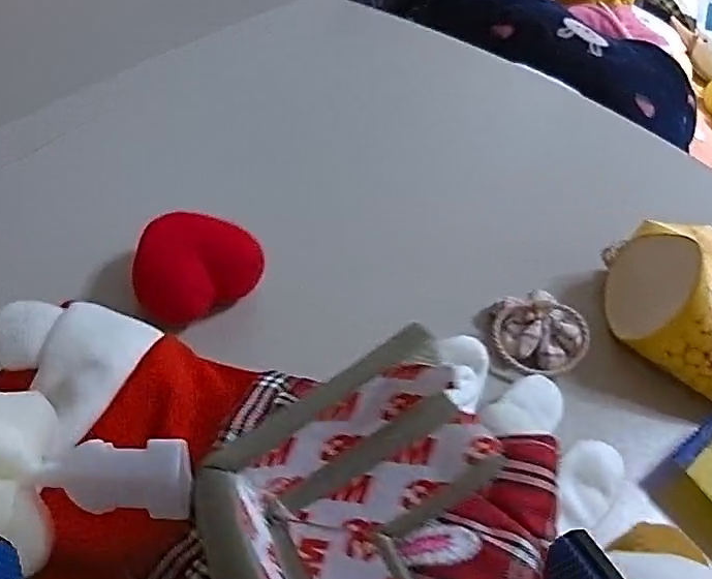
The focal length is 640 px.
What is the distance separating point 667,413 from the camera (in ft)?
0.78

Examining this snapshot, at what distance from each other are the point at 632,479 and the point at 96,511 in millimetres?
181

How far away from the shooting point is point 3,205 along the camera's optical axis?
0.831 feet

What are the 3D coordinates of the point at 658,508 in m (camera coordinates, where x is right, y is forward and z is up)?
(0.112, 0.203, -0.074)

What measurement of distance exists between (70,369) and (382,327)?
0.389 ft

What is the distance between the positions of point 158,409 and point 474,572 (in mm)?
88

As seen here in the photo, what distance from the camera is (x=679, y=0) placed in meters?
1.50

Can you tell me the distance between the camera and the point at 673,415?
0.24 m

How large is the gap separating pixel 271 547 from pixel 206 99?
0.29 m

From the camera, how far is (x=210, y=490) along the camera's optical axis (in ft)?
0.37

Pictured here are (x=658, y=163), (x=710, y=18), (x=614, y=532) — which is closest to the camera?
(x=614, y=532)

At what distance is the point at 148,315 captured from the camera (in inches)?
8.73

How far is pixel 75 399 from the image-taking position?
0.502 ft

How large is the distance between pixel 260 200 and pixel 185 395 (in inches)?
5.48

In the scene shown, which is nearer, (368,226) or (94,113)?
(368,226)

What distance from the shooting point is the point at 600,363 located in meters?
0.25

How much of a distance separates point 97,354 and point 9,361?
2.7cm

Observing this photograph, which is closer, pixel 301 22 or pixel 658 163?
pixel 658 163

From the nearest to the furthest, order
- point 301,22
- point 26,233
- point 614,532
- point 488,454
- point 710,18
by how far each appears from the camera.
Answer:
1. point 488,454
2. point 614,532
3. point 26,233
4. point 301,22
5. point 710,18

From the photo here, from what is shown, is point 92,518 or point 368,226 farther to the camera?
point 368,226

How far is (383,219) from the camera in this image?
0.29 metres

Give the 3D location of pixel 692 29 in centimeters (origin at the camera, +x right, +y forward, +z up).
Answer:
(94.4, 149.9, 74.6)

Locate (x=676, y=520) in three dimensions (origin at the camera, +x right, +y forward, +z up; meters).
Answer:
(0.119, 0.201, -0.079)
